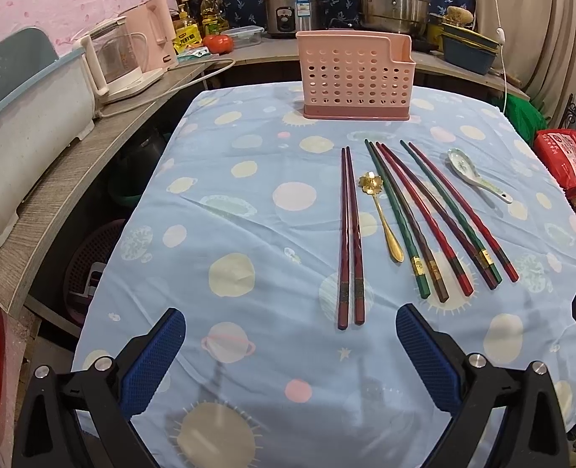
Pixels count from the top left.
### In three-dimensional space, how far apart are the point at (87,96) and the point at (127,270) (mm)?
The distance from the point at (87,96) to the point at (127,270) is 380 millimeters.

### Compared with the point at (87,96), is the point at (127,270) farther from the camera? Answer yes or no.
no

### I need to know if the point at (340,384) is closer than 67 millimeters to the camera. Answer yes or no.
no

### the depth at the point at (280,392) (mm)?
The point at (280,392) appears at a camera distance of 164 millimeters.

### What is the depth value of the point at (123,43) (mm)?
Along the camera's viewing axis, the point at (123,43) is 399 millimeters out.

